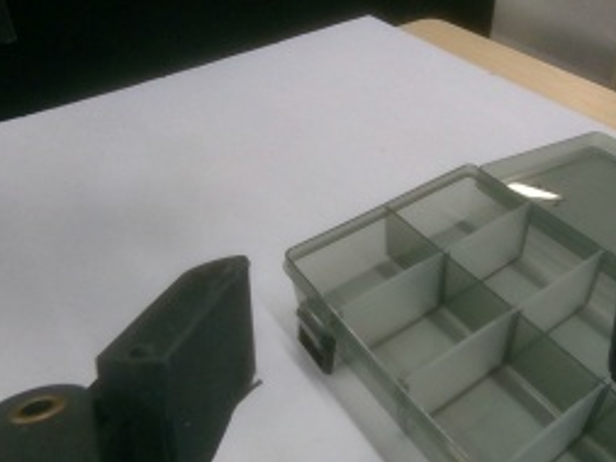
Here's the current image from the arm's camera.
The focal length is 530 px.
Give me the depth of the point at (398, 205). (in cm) about 29.0 cm
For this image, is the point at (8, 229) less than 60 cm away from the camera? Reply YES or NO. YES
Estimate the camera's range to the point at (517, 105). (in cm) about 43.6 cm
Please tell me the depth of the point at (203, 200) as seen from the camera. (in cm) about 37.8 cm
